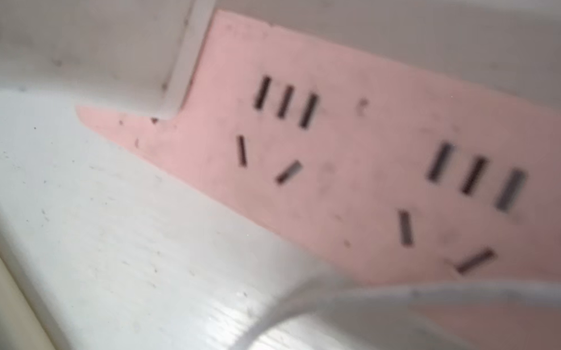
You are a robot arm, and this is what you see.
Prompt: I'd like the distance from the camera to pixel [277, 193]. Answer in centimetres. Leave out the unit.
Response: 9.4

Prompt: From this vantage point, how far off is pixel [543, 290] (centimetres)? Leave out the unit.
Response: 7.6

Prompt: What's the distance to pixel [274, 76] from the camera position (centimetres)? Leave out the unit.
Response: 9.4

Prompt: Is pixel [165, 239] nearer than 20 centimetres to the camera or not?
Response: Yes

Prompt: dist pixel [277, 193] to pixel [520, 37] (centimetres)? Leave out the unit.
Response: 6.6

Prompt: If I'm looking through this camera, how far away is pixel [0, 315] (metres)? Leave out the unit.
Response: 0.159

